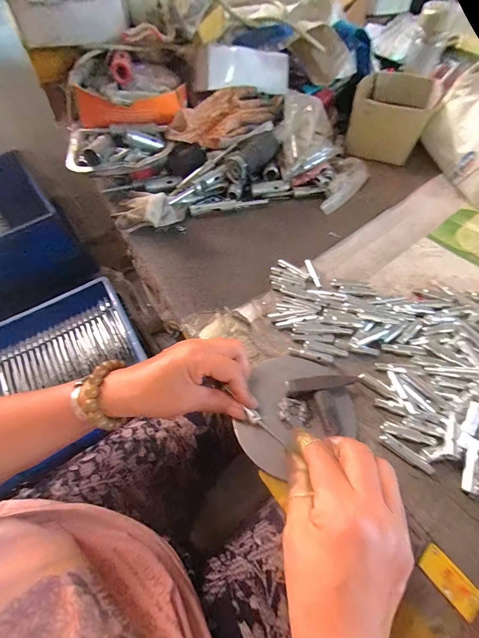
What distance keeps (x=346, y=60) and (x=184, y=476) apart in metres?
0.771

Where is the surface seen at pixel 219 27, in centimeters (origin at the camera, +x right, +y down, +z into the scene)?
(-3.7, -52.4, 51.3)

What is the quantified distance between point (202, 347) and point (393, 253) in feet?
1.160

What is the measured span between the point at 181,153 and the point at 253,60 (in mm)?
253

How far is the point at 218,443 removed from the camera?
16.14 inches

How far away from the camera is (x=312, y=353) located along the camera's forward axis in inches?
13.59

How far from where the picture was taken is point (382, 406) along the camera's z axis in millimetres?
315

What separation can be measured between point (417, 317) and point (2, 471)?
0.509 m

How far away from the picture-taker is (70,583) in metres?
0.235

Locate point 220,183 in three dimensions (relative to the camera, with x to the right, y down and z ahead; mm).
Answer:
(-34, -246, 518)

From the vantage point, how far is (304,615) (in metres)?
0.174

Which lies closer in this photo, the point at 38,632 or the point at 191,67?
the point at 38,632

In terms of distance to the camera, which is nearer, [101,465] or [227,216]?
[101,465]

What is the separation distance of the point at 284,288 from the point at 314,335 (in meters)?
0.083

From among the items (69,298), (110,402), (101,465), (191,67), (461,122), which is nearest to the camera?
(110,402)

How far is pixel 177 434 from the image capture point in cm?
40.2

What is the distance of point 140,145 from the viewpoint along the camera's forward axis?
497mm

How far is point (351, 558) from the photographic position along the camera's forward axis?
6.86 inches

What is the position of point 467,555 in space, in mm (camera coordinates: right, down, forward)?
(197, 205, 247)

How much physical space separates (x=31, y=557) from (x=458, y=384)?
1.465 ft

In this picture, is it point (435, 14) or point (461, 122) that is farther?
point (435, 14)

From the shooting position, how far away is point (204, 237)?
465 mm

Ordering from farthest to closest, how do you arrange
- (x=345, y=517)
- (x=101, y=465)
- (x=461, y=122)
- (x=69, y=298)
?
(x=69, y=298) > (x=461, y=122) > (x=101, y=465) > (x=345, y=517)
